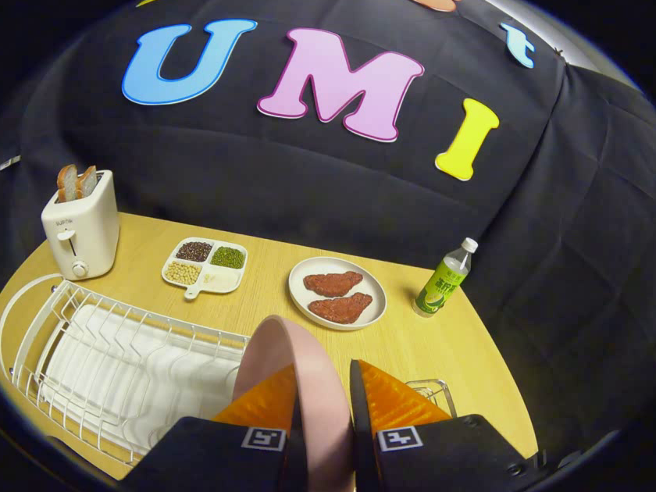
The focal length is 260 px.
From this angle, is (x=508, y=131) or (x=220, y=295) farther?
(x=508, y=131)

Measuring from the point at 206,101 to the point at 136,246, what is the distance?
376mm

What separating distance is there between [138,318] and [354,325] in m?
0.351

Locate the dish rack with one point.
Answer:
(117, 366)

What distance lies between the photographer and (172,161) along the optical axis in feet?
1.551

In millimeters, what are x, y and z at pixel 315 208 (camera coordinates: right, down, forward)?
(-32, -105, 623)

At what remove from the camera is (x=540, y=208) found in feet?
2.284

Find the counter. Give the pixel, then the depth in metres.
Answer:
[438,343], 0.445 metres

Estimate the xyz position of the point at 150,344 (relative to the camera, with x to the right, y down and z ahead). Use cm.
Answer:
(-24.6, 15.0, 26.3)

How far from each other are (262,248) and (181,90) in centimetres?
45.9

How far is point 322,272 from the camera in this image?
51.8 cm

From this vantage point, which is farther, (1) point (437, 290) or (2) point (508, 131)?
(2) point (508, 131)

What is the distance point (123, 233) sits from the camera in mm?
444

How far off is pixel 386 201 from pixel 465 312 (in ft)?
1.273

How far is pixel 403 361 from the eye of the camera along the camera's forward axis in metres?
0.388

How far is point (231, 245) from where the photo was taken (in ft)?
1.660

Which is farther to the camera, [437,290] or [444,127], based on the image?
[444,127]

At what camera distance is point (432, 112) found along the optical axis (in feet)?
1.708

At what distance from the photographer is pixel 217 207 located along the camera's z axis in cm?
56.8
